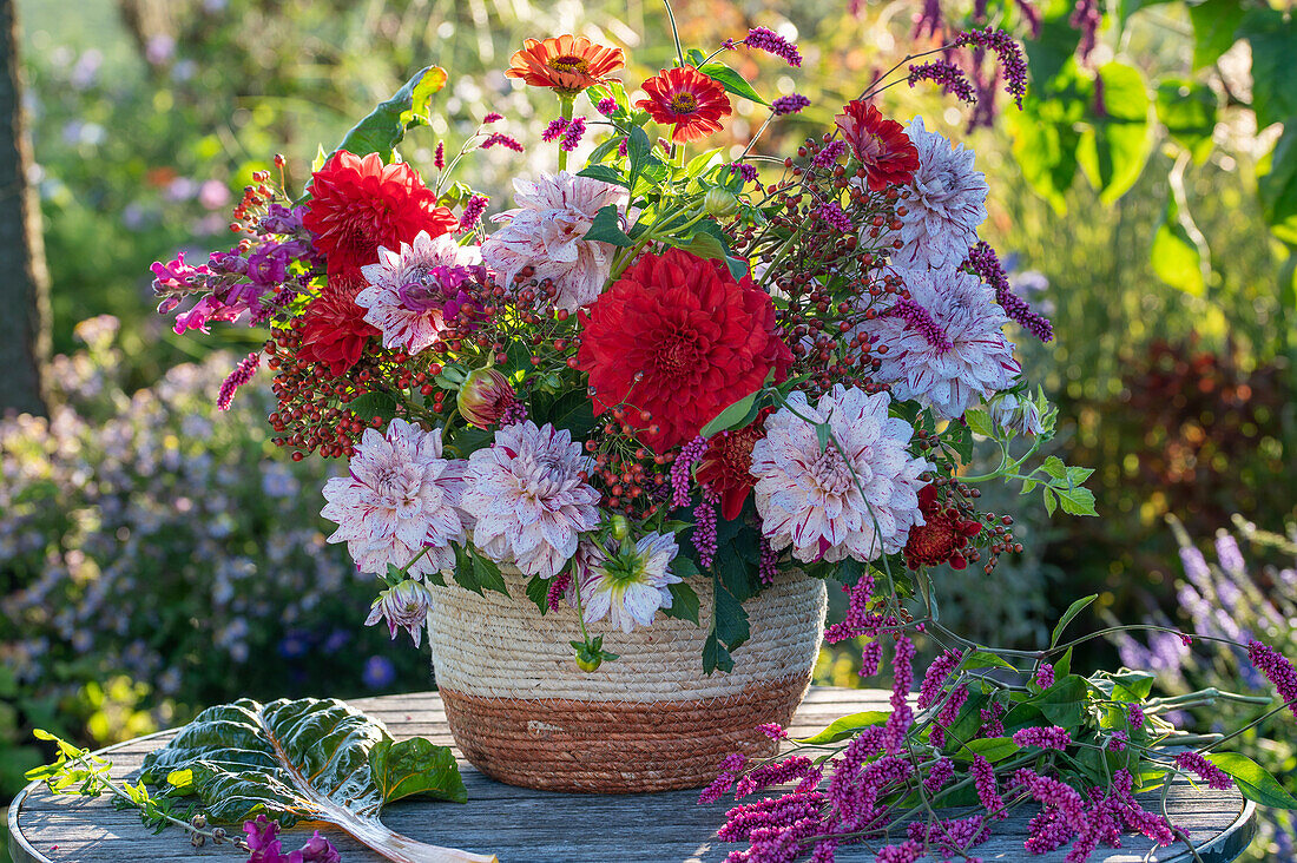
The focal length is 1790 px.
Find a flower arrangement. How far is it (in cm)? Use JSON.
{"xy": [640, 346], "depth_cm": 103.2}
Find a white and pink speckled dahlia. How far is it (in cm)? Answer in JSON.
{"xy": [837, 479], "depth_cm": 105.7}
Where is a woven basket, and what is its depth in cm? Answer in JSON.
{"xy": [623, 696], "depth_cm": 117.0}
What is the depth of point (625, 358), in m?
1.033
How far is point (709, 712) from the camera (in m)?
1.188
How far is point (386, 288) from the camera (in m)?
1.100
